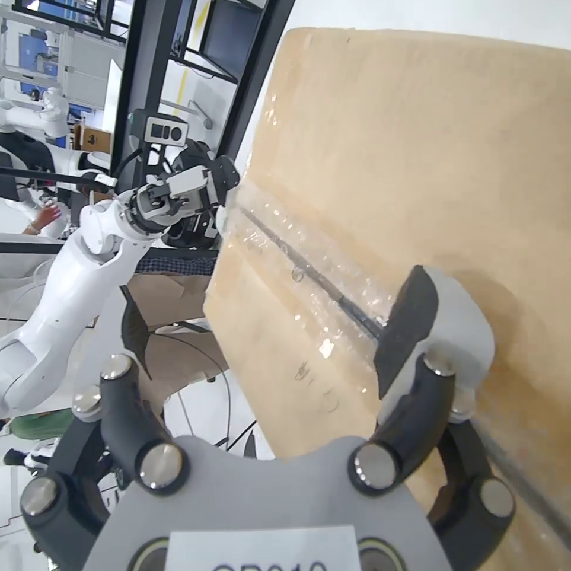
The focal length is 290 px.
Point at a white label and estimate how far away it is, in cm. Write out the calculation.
Location: (310, 548)
Edge pixels: (168, 548), (357, 548)
Apparent size = 357 - 168 = 189 px
True size ≈ 3.2 cm
Distance = focal length × true size / apparent size = 290 × 3.2 / 189 = 4.9 cm
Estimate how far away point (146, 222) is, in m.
0.386
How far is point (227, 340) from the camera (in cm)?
23.0
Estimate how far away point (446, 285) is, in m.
0.084
